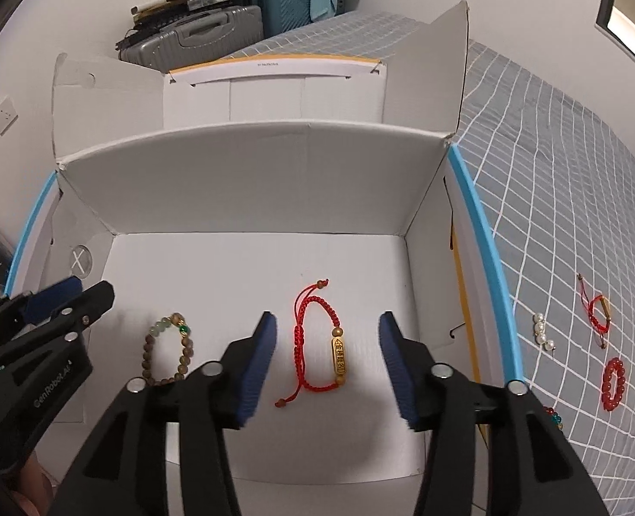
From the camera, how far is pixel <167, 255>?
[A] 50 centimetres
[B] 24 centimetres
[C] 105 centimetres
B
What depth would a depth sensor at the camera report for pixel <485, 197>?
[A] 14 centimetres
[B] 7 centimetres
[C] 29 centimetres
C
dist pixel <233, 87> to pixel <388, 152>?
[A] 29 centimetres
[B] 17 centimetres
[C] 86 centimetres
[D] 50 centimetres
A
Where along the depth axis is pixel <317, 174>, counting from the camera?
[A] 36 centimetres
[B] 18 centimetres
B
